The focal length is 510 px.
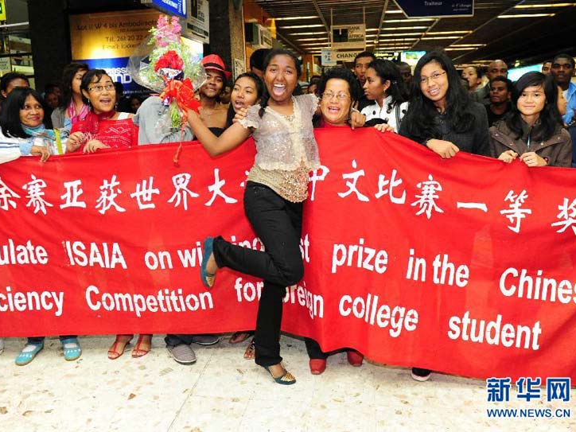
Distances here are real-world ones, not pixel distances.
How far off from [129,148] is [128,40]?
6218mm

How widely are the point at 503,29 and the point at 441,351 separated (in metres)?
17.0

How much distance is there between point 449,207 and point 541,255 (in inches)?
20.6

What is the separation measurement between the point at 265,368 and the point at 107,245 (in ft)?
4.02

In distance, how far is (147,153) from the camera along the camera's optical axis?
3075 millimetres

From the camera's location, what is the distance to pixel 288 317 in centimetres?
310

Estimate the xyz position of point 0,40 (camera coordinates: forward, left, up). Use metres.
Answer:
(10.80, 6.10, 3.72)

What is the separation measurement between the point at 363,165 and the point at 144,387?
174cm

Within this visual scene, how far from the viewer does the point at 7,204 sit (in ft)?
10.3

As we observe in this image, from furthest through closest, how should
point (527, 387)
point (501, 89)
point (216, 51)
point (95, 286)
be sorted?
1. point (216, 51)
2. point (501, 89)
3. point (95, 286)
4. point (527, 387)

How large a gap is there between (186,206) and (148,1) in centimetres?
358

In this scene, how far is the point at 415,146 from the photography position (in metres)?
2.77

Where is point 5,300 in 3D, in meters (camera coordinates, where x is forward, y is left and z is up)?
(3.22, 1.78, -0.53)

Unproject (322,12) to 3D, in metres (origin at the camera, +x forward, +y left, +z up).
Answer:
(13.40, -0.92, 5.39)

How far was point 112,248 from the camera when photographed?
313cm

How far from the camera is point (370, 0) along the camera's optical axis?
39.3 ft

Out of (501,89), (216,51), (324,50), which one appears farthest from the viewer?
(324,50)

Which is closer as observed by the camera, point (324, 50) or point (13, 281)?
point (13, 281)

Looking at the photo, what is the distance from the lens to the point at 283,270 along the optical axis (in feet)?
8.57

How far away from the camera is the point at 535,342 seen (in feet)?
8.71

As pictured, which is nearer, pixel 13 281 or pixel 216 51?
pixel 13 281

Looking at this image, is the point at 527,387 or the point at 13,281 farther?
the point at 13,281

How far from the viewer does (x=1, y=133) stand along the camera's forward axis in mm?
3180
